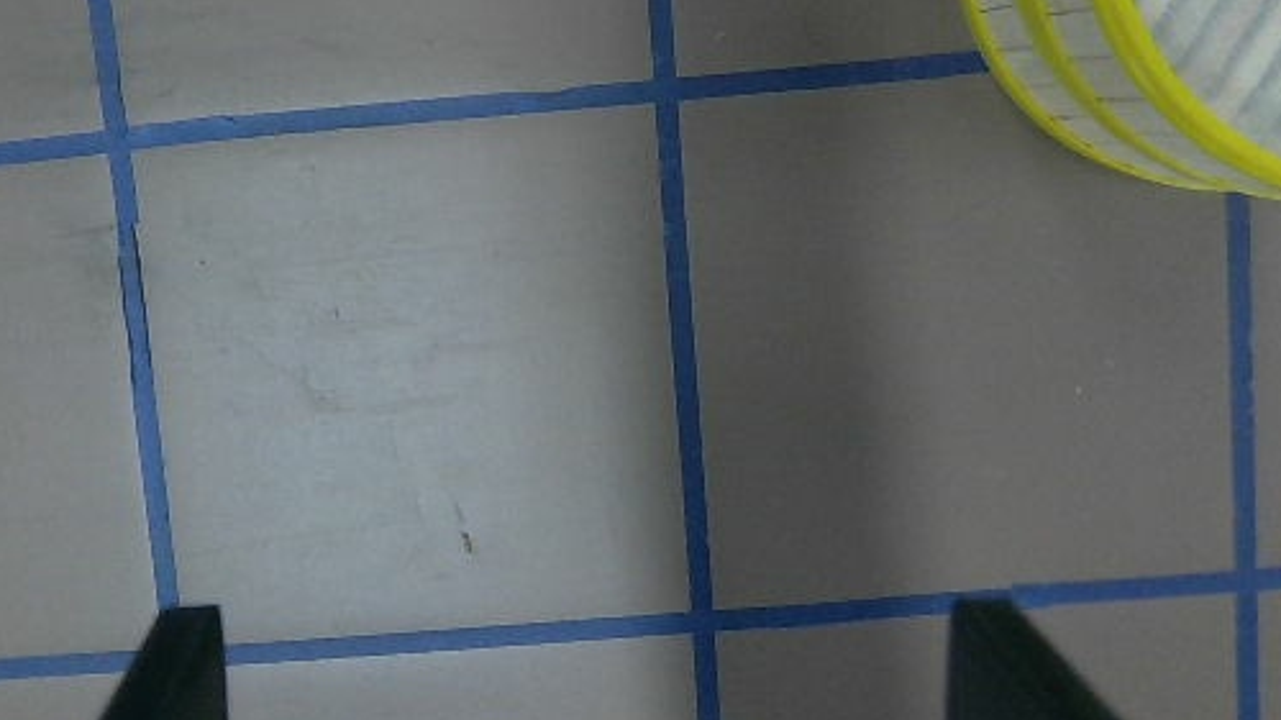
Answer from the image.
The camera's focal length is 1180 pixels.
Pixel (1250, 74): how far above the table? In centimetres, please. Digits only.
8.8
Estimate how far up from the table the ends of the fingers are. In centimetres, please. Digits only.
35.9
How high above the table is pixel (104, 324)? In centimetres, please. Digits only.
0.0
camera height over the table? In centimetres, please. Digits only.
51.4
